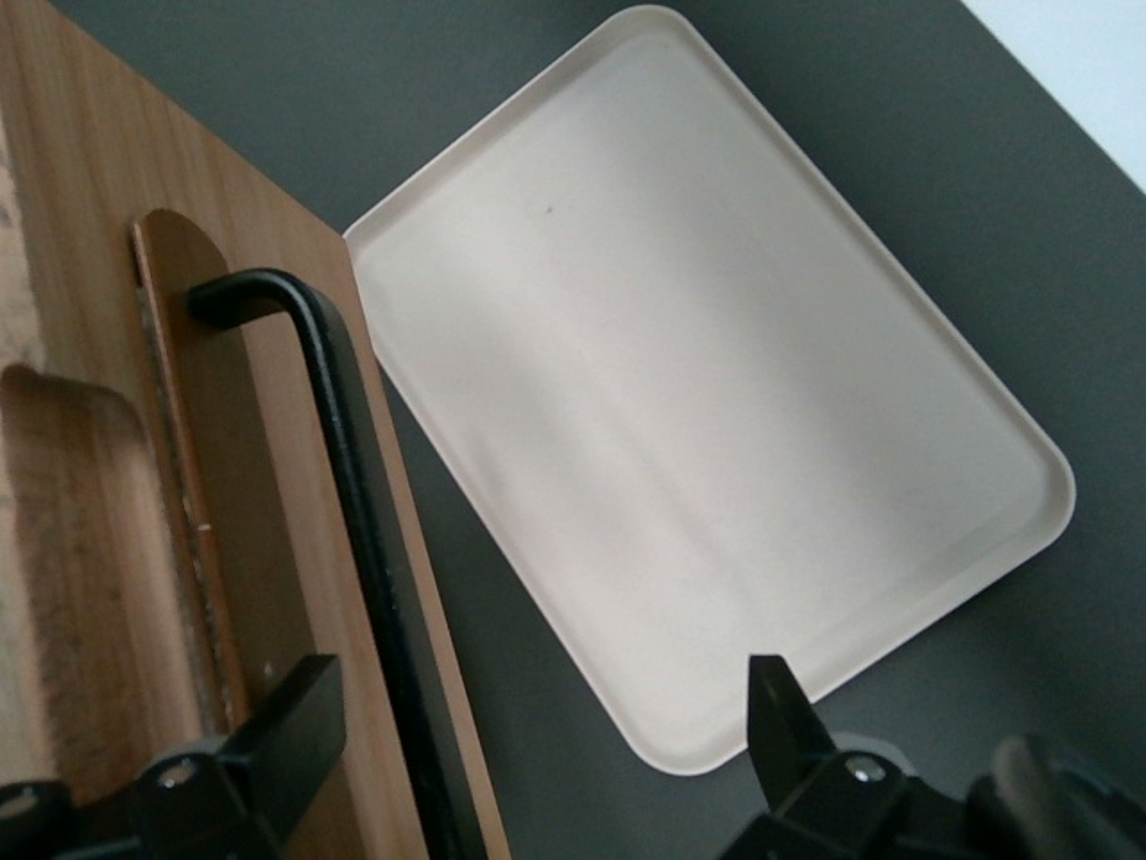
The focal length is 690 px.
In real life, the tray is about thirty-nine centimetres long.
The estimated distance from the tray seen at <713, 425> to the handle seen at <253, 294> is twenty-eight centimetres.
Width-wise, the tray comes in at twenty-seven centimetres.
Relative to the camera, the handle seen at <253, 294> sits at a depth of seventeen centimetres.
